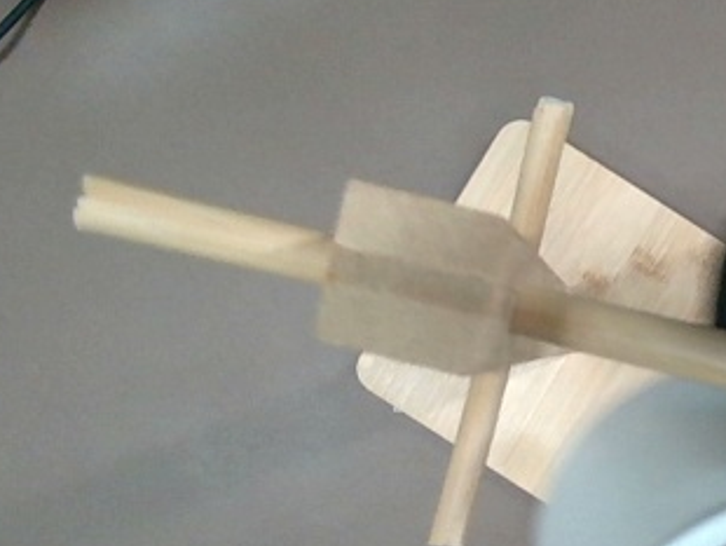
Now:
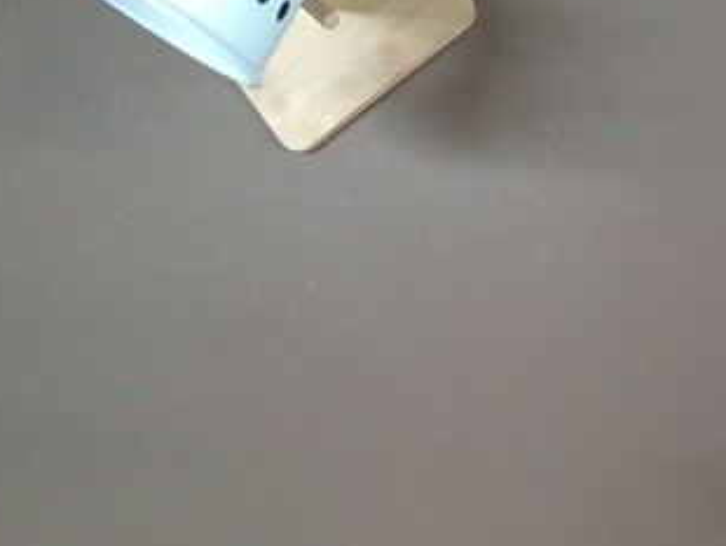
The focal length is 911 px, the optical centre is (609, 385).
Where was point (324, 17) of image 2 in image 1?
[673, 378]
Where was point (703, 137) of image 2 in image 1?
out of view
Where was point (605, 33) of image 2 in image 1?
out of view
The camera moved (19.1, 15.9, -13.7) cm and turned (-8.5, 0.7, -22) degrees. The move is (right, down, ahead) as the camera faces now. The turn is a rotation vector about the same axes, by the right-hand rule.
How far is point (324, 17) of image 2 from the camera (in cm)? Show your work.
In image 1: (673, 378)
Lens distortion: small
Corrected for the turn = (673, 378) rotated by (8.5, -0.7, 22) degrees = (686, 268)
Parallax in x = 686 - 324 = 362 px
Pixels from centre = 686 - 609 = 77 px
Depth = (focal length * move right - pixels from centre * move ahead) / parallax = (911 * 19.1 - 77 * (-13.7)) / 362 = (17400.1 - (-1054.9)) / 362 = 18455 / 362 = 51.0 cm
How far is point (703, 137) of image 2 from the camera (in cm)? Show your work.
In image 1: out of view, so can't triangulate
Depth by eye: about 60.6 cm
